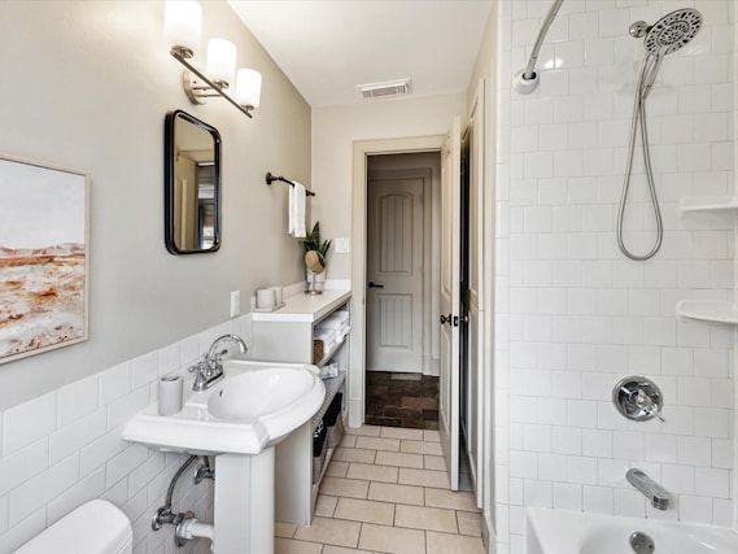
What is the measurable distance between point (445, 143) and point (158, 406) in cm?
221

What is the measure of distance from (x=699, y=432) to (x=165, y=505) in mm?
1976

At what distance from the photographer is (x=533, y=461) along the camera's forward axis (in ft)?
4.94

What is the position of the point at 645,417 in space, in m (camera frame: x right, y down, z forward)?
(1.06, 0.54, 1.44)

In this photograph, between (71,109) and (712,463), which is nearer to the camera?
(71,109)

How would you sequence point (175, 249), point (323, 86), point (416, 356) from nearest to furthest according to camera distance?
point (175, 249), point (323, 86), point (416, 356)

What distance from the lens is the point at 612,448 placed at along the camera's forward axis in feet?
4.81

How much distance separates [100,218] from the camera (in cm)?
99

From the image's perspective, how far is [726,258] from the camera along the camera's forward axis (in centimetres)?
141

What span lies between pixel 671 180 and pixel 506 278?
692mm

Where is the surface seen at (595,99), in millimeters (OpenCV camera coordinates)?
(880, -691, 1456)

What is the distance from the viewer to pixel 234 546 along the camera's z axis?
1178mm

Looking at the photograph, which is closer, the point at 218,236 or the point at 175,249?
the point at 175,249

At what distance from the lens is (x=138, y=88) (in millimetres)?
1126

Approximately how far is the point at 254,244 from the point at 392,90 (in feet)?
5.06

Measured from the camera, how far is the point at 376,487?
2.11 m

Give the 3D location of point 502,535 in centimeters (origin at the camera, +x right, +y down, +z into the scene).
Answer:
(54, 106, 151)

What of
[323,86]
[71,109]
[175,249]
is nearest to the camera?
[71,109]

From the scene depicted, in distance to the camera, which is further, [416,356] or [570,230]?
[416,356]

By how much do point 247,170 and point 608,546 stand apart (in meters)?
2.21

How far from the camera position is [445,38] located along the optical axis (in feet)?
6.64

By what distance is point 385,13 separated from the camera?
1805mm

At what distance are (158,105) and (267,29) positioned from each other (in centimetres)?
100
